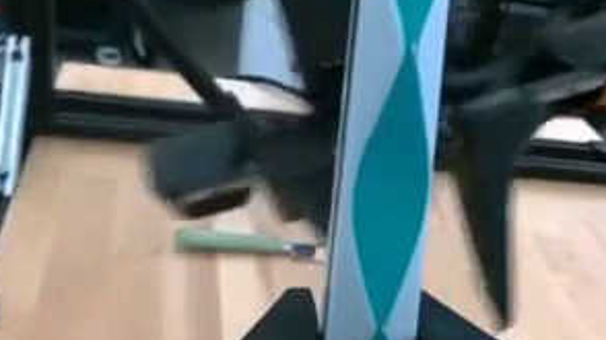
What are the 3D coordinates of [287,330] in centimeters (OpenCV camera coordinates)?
(-0.2, 2.1, 8.6)

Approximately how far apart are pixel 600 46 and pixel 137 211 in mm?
461

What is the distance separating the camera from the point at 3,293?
499 millimetres

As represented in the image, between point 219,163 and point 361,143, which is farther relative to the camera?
point 219,163

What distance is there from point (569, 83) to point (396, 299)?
185mm

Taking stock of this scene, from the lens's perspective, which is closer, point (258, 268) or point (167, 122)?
point (258, 268)

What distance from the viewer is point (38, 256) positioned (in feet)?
1.770

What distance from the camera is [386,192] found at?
86 millimetres

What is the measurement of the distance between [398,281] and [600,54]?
0.619 ft

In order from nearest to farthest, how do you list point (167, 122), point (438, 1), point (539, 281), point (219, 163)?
point (438, 1) → point (219, 163) → point (539, 281) → point (167, 122)

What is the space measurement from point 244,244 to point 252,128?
14.31 inches

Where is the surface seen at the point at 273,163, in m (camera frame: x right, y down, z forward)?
(-0.011, -0.002, 0.238)

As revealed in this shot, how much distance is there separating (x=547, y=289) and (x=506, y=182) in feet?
1.404

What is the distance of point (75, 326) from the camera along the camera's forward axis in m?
0.484

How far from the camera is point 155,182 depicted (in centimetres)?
23.8

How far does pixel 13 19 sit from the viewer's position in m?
0.626

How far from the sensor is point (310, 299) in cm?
10.1

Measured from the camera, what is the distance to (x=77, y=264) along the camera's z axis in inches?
21.29

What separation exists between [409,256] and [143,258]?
503 millimetres

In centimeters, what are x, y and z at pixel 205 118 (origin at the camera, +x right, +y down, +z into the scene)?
(-11.1, -5.8, 75.7)

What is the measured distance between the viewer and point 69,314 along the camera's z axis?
49.3 cm

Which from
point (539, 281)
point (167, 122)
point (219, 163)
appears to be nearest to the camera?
point (219, 163)

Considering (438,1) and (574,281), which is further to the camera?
(574,281)
